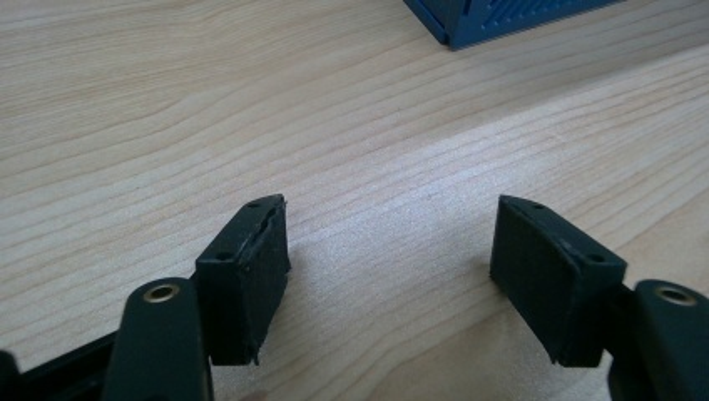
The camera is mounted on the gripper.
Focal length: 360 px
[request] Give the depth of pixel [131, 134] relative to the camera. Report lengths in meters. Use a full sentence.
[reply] In this image, the depth of pixel [131, 134] is roughly 0.13 m.
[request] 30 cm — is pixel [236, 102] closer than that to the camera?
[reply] yes
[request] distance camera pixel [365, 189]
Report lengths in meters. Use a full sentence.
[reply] From the viewpoint of this photo, pixel [365, 189] is 0.12 m away.
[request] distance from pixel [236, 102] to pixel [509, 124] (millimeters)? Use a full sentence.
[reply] The direct distance between pixel [236, 102] and pixel [509, 124] works out to 103 mm.
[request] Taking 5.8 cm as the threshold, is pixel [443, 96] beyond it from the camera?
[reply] yes
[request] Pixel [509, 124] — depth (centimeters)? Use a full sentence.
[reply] Pixel [509, 124] lies at roughly 13 cm from the camera.
